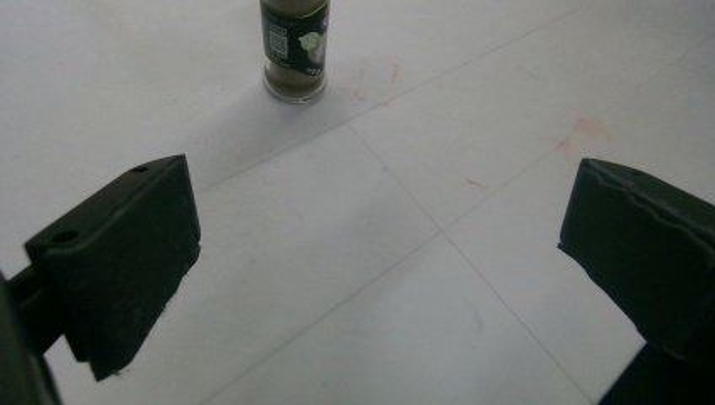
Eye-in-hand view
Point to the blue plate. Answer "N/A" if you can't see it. N/A
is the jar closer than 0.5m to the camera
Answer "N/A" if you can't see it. yep
